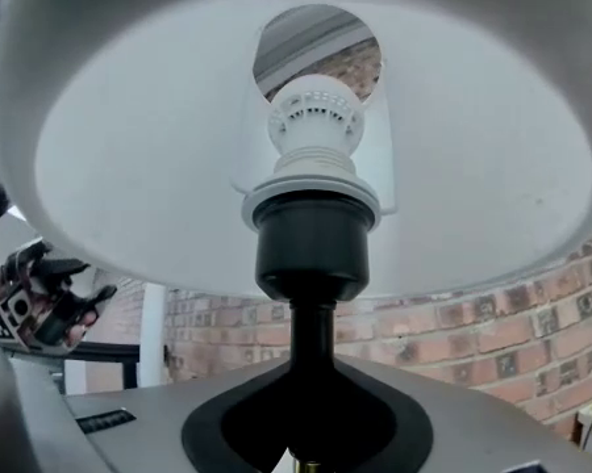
Which is farther from the spot the photo was taken from, the surface at [499, 291] or the surface at [159, 301]? The surface at [159, 301]
distance camera the surface at [472, 359]
No need to be exact. 0.27 m
I'd like the distance from the camera to the surface at [445, 347]. No need to be exact. 0.31 m
How far away does the surface at [476, 384] sit from the point where this was shot? No need to be exact. 0.24 m
Need depth of the surface at [455, 340] from the camera. No need to be exact. 0.30 m
In this image, is the surface at [434, 371] over 0.8 m away from the camera? Write 1 for yes and 0 for no. 0
What is the distance between the surface at [159, 301] and the surface at [455, 340], measured point to point? No need to be exact. 1.01 m
